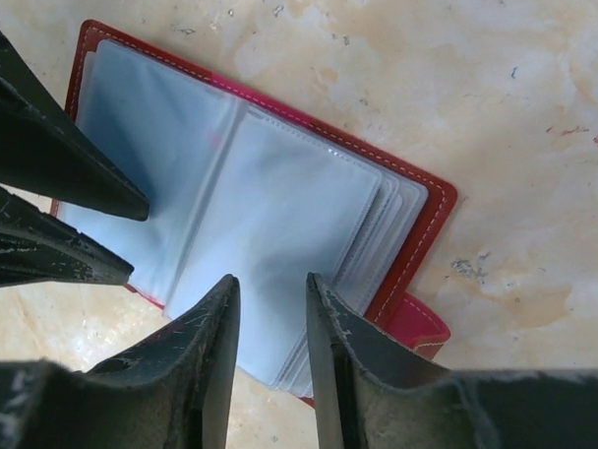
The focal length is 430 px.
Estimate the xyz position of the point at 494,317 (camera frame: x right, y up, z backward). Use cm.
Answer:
(6.8, -3.2, -15.0)

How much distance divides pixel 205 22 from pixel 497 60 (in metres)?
0.11

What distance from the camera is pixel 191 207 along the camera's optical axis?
167 mm

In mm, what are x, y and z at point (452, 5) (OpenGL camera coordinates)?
(49, 70, -137)

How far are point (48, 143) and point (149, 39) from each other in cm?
6.2

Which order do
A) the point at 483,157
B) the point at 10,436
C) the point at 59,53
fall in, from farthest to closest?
the point at 59,53, the point at 483,157, the point at 10,436

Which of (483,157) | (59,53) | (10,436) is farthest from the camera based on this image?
(59,53)

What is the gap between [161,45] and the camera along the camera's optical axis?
0.560ft

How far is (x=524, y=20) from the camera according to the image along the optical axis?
132 millimetres

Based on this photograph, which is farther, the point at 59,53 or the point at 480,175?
the point at 59,53

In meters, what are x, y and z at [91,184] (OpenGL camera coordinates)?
(-0.079, 0.015, -0.158)

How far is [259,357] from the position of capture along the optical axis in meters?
0.17

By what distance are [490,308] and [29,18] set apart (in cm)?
23.1

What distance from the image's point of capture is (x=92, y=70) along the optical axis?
17.6cm

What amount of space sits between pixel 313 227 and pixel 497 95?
74 millimetres

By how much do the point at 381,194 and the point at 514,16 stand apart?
0.224 ft

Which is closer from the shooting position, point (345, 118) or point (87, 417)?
point (87, 417)

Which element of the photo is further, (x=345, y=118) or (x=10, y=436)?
(x=345, y=118)

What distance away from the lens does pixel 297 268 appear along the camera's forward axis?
0.15 m

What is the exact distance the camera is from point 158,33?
0.558 ft

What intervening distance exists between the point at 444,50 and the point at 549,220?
0.07 metres

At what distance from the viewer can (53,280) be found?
150 millimetres

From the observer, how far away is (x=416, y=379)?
0.218 feet
